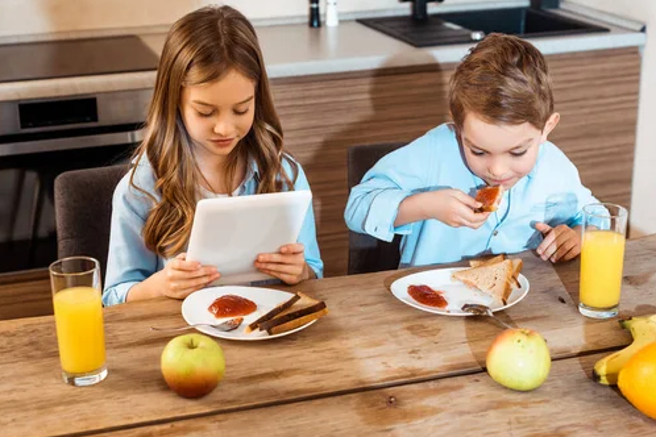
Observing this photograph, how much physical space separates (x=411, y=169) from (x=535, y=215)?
0.29 m

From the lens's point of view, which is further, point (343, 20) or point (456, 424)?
point (343, 20)

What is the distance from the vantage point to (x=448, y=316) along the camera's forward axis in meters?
1.59

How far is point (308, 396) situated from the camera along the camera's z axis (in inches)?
53.6

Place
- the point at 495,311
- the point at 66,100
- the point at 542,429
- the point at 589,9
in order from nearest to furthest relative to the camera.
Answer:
the point at 542,429
the point at 495,311
the point at 66,100
the point at 589,9

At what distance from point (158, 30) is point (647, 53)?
1543 mm

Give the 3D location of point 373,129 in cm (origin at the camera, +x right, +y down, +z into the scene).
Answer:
(13, -26, 290)

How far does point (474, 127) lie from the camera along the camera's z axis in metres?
1.82

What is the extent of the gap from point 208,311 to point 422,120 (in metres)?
1.50

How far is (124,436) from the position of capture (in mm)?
1268

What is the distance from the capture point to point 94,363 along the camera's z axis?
1393 mm

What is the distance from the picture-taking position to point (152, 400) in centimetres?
135

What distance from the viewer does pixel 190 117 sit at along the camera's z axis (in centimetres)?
183

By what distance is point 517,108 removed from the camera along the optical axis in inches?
70.3

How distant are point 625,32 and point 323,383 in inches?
79.6

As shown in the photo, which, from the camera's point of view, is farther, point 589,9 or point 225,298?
point 589,9

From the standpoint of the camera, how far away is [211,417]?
4.30ft

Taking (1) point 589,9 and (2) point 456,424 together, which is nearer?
(2) point 456,424

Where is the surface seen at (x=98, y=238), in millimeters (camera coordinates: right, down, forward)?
(-454, 40, 1944)

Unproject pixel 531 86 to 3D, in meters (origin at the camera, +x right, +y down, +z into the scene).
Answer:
(0.37, -0.24, 1.81)

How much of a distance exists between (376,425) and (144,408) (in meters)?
0.32

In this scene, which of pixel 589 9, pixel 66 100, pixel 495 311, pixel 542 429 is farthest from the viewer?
pixel 589 9

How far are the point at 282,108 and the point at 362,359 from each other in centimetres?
145
